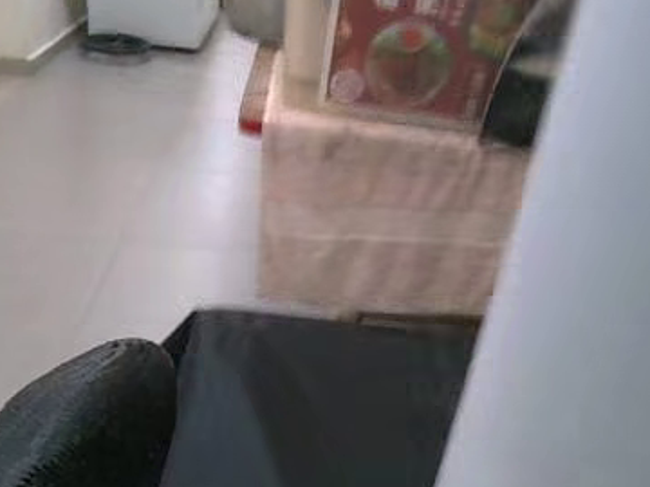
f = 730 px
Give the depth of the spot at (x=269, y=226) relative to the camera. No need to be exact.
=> 32 inches
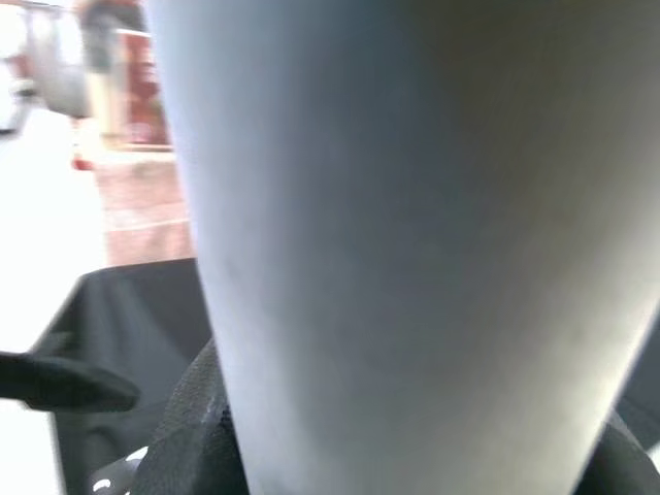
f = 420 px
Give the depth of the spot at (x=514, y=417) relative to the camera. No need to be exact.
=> 2 inches
